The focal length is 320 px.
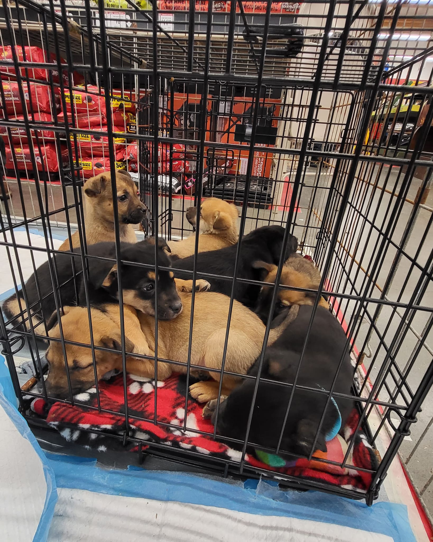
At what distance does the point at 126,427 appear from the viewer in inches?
54.6

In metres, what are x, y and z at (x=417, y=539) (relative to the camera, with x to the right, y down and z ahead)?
(0.79, 1.06, 1.26)

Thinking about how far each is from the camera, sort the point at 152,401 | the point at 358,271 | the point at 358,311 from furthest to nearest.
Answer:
the point at 358,271
the point at 152,401
the point at 358,311

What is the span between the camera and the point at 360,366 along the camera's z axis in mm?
2115

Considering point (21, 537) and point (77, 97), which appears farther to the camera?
point (77, 97)

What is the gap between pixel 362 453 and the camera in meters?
1.36

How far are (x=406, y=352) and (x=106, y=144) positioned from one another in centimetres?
479

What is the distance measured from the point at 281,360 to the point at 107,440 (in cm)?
87

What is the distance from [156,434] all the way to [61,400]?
0.45 m

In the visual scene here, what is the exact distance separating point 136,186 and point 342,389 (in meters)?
2.62

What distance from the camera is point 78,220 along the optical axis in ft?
3.66

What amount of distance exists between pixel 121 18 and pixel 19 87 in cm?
156

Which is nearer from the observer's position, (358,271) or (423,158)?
(358,271)

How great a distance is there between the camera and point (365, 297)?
99 centimetres

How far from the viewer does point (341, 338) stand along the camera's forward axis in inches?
67.9

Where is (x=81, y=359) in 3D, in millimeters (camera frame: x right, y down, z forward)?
(-608, 397, 1438)

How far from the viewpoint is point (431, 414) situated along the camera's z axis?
72.4 inches

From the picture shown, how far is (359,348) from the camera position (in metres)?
2.38

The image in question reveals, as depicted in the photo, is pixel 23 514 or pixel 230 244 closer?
pixel 23 514

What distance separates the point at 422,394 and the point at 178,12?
6.91 ft

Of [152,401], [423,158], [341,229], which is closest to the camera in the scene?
[152,401]

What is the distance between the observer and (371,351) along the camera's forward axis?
2197 millimetres

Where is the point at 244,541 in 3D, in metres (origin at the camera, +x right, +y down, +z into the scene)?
(0.10, 1.00, 1.18)
